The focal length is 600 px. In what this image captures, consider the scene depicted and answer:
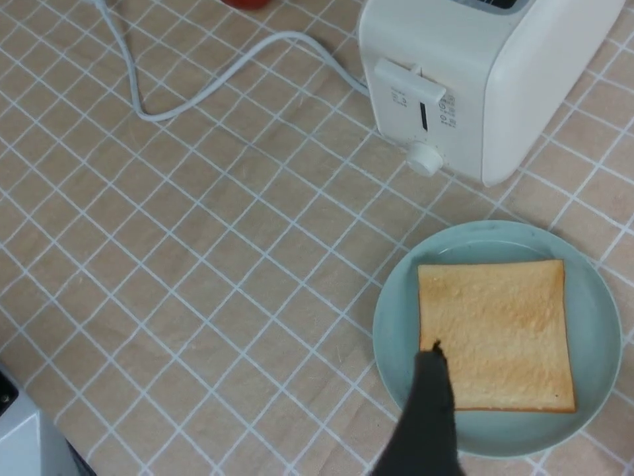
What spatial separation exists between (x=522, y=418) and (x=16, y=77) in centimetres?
70.6

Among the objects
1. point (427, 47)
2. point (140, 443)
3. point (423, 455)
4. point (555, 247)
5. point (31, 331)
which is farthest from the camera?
point (31, 331)

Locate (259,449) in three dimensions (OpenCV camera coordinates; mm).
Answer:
(-47, 173, 495)

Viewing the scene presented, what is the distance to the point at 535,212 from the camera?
512 mm

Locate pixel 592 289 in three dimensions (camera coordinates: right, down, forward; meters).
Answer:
(0.218, 0.040, 0.459)

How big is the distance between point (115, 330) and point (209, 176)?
0.177m

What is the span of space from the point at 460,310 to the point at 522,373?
0.066 m

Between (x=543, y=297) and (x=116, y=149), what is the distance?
1.569ft

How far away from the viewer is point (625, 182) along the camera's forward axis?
0.502 m

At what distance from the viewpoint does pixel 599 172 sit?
0.512 meters

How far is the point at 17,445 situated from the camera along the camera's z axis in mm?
566

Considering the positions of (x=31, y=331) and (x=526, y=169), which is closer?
(x=526, y=169)

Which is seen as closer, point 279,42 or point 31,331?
point 31,331

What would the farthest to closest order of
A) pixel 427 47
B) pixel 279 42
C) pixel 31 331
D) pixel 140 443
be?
pixel 279 42, pixel 31 331, pixel 140 443, pixel 427 47

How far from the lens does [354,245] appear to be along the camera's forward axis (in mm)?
549

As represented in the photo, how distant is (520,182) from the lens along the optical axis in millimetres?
529

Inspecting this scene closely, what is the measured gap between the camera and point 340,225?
562 mm

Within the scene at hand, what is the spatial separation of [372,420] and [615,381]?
185 mm

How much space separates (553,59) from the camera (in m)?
0.436

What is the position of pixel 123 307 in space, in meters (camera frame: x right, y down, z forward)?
(-0.184, 0.067, 0.591)

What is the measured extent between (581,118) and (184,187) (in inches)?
15.56

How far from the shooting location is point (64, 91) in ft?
2.441

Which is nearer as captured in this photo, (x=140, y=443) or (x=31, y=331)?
(x=140, y=443)
